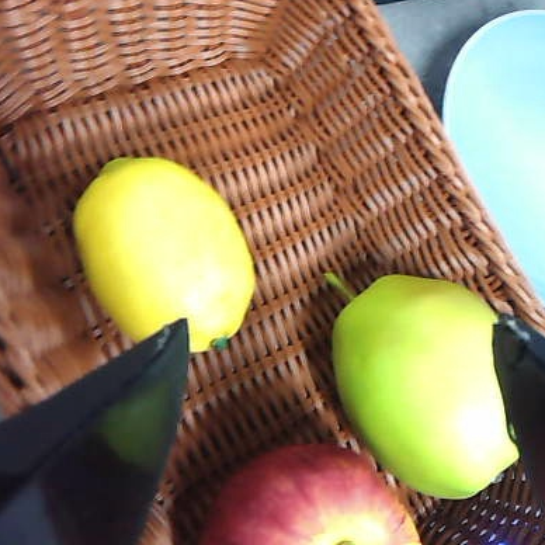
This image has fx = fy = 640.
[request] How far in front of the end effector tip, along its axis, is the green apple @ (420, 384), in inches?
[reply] The green apple @ (420, 384) is 3.2in ahead.
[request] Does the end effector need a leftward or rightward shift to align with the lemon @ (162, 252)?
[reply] From what I can see, left.
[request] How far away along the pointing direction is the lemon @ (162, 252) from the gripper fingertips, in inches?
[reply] Something like 3.3in.
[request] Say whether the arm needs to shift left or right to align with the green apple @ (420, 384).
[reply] That's right.
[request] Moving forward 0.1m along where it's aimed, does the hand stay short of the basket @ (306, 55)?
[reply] Yes
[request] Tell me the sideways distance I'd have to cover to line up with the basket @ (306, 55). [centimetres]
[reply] Estimate: 1.8cm left.
